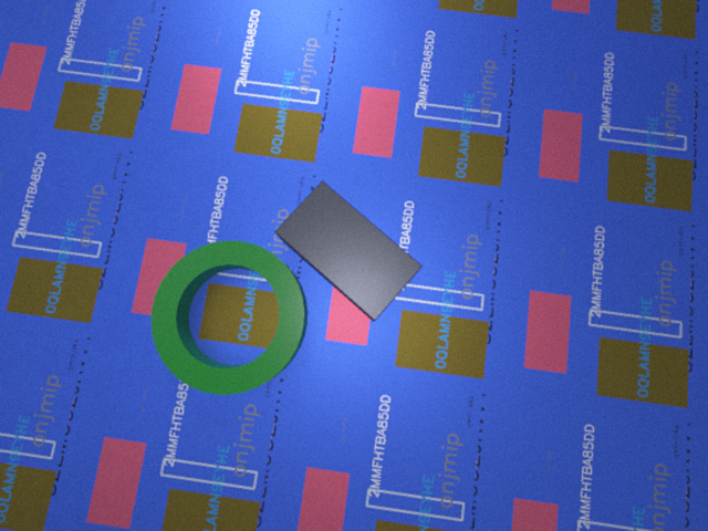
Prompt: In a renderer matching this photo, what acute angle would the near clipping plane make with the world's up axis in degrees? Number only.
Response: 82

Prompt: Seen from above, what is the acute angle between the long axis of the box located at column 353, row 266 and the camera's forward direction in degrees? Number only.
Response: 46

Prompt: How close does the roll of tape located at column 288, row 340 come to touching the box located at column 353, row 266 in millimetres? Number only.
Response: 12

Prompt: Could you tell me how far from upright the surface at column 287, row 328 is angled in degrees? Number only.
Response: 90

